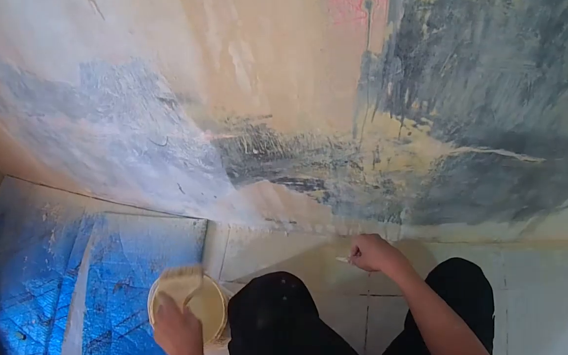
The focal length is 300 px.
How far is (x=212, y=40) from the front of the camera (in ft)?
1.129

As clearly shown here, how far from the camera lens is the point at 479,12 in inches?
9.17

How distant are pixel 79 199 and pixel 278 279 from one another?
92.5cm

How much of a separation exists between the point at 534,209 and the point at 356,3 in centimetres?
64.0

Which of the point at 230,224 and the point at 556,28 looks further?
the point at 230,224

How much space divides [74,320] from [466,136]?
1.164m

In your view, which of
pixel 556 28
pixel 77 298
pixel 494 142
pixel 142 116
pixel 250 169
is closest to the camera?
pixel 556 28

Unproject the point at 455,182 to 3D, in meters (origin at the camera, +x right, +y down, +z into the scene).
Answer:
(0.314, 0.013, 0.494)

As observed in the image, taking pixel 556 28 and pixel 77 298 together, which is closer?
pixel 556 28

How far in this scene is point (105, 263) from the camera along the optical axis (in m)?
0.841

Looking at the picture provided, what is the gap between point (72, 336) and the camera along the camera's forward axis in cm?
70.9

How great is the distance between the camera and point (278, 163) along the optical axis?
55.4 centimetres

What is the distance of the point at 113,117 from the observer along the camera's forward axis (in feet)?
1.723

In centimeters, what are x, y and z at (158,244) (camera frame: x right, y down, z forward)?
(-37.7, 20.3, 84.0)

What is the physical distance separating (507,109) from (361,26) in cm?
24.1

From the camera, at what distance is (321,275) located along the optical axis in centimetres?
75.0

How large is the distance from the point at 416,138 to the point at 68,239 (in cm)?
115.3

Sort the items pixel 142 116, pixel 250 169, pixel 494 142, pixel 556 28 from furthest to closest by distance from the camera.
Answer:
pixel 250 169, pixel 142 116, pixel 494 142, pixel 556 28

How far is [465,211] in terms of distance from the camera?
58.0cm

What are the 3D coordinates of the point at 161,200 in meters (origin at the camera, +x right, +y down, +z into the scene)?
(-0.357, 0.069, 0.831)

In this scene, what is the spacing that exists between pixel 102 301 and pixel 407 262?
2.842ft

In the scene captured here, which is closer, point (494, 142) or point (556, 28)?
point (556, 28)

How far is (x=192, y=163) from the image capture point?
615 millimetres
